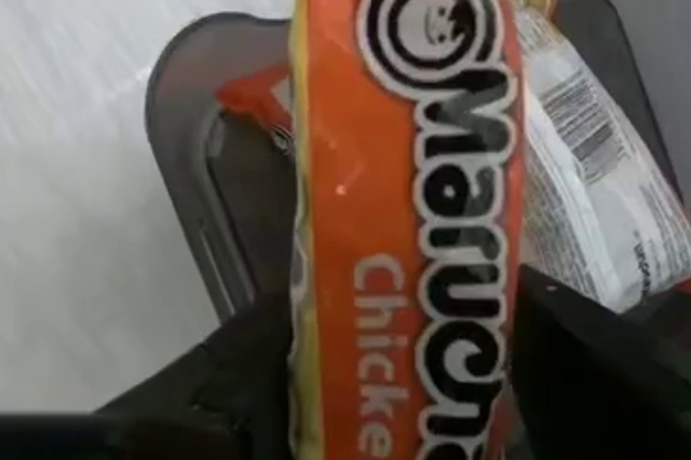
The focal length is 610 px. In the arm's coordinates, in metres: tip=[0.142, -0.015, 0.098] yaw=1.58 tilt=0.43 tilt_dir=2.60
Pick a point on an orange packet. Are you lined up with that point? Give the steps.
Orange packet: at (403, 42)
Spot straight below the gripper: (407, 287)
Error right in the image ~ -0.014 m
Error up in the image ~ 0.034 m
Image right, in the arm's axes = (cos(yaw), sin(yaw)) = (cos(1.58), sin(1.58)) = (-0.009, 1.000)
Image up, in the arm's axes = (-sin(yaw), cos(yaw)) = (-1.000, -0.009)
Move = error right * image right + error up * image up = -0.014 * (-0.009, 1.000) + 0.034 * (-1.000, -0.009) = (-0.034, -0.014) m
New position = tip + move = (0.142, -0.015) + (-0.034, -0.014) = (0.108, -0.029) m
Distance to move = sqrt((-0.034)**2 + (-0.014)**2) = 0.037 m
Lined up (within 0.02 m)? 0.037 >= 0.02, so no
